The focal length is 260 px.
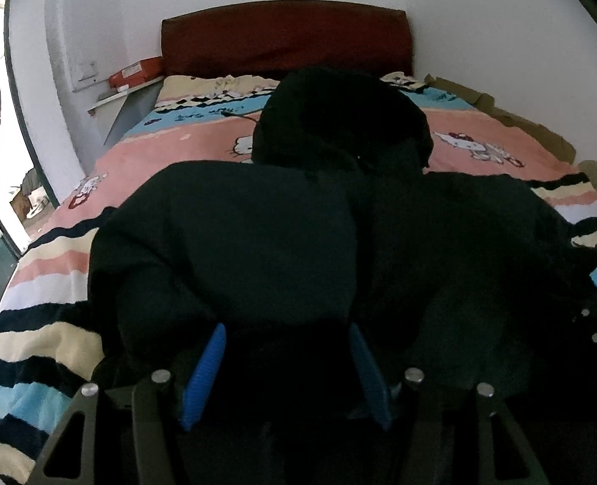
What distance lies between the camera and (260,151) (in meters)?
0.34

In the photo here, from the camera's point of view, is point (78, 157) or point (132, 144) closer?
point (132, 144)

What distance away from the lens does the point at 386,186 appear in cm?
16.4

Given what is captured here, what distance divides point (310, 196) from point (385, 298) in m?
0.07

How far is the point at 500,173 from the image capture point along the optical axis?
1.439ft

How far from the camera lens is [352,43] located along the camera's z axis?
1.14 meters

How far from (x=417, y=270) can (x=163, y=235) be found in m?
0.14

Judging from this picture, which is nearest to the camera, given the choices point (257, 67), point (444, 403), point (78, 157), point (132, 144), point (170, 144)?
point (444, 403)

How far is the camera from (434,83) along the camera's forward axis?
1136 millimetres

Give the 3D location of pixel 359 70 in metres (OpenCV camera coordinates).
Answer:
(0.369, -1.019, 1.247)

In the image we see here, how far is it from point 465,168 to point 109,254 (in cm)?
58.3

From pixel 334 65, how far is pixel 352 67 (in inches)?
4.47

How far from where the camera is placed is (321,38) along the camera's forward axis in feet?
3.64

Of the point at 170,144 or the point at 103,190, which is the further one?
the point at 170,144

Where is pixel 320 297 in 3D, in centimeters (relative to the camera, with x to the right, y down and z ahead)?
(1.1, 2.7, 12.5)

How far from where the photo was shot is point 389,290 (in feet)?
0.42

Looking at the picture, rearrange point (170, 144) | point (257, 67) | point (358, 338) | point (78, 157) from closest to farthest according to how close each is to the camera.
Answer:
point (358, 338), point (170, 144), point (78, 157), point (257, 67)

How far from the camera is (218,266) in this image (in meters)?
0.13

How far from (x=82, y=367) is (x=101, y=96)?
139.1cm

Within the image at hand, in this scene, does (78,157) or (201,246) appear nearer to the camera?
(201,246)

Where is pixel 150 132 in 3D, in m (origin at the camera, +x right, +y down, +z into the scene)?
(-0.502, -0.390, 0.729)

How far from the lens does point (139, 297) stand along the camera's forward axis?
0.364ft

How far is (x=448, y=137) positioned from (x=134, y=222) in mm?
764
